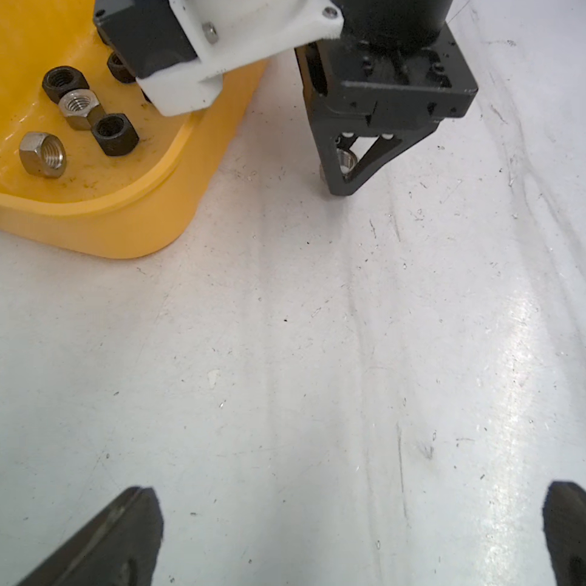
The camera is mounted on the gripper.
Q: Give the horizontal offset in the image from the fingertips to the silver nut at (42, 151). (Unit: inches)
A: Left: 6.7 inches.
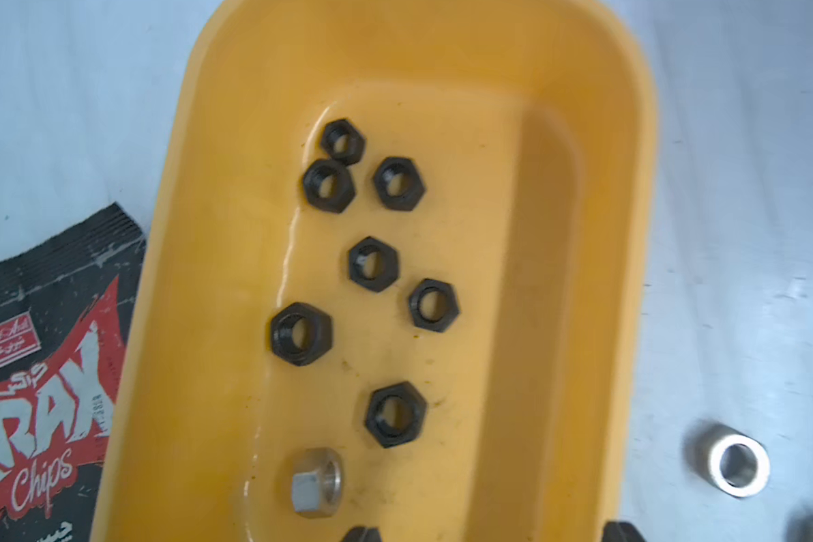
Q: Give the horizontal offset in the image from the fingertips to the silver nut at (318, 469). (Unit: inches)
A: Left: 2.5 inches.
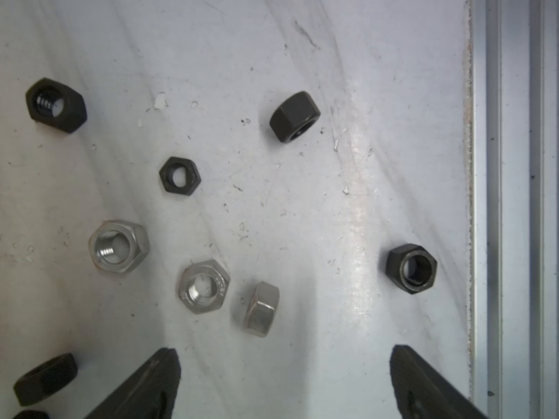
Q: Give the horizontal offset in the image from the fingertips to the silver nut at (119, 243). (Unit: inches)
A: Left: 3.3 inches.
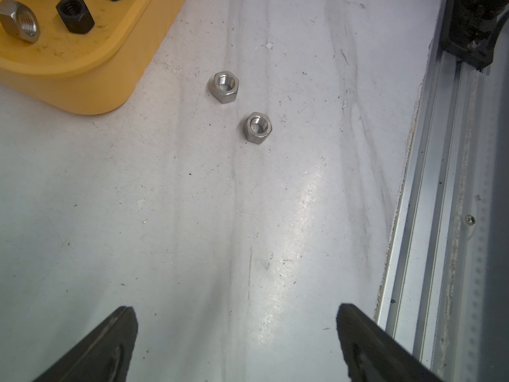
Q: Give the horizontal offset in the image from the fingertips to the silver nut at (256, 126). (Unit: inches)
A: Right: 1.1 inches.
